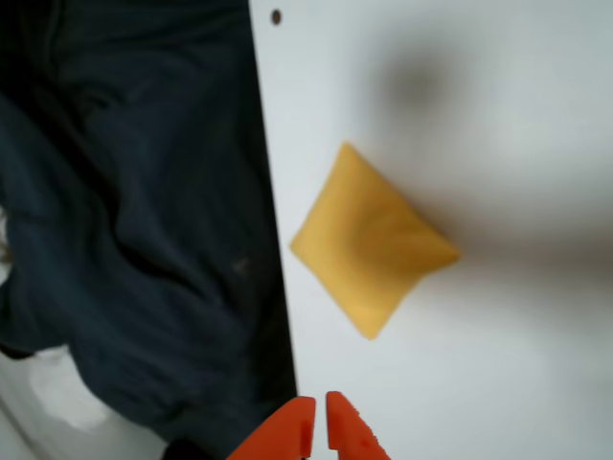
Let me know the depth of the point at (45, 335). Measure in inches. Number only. 26.3
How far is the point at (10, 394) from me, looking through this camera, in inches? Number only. 46.8
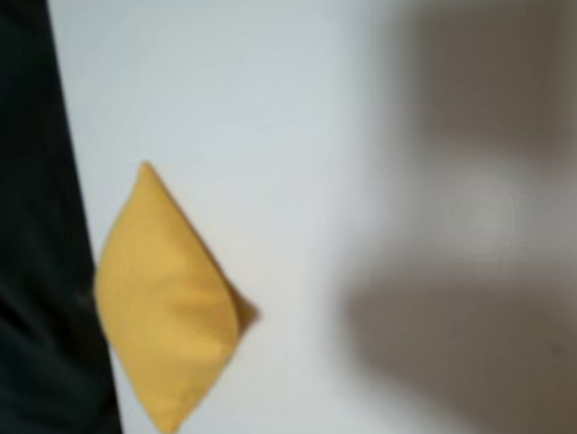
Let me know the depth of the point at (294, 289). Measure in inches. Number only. 6.1
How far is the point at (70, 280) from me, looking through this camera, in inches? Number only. 14.8
